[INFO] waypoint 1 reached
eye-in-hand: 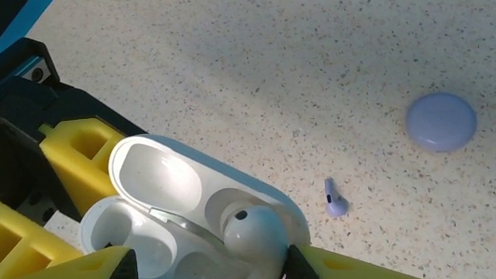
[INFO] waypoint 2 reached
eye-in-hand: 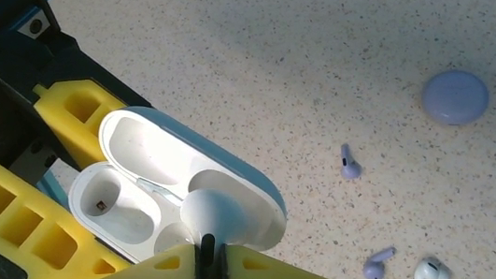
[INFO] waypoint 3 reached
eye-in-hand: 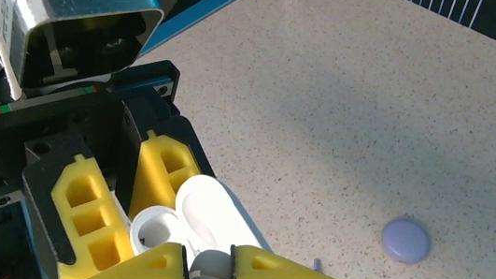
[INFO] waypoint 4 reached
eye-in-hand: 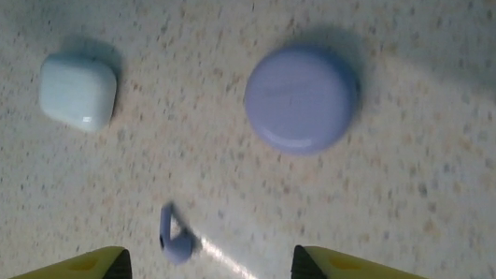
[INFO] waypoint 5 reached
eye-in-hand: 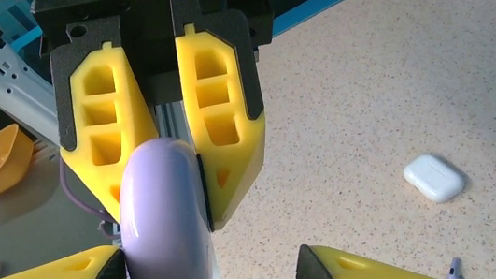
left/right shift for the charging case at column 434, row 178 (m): 0.26 to the right
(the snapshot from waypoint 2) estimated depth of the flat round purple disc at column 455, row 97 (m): 0.31
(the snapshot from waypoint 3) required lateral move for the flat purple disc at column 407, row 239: right
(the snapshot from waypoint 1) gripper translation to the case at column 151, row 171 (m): 0.02 to the left; 0.01 up; 0.02 forward
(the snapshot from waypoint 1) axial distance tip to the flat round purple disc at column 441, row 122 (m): 0.19
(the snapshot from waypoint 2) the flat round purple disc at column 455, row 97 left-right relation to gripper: right
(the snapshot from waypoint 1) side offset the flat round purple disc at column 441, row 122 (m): 0.18 to the right
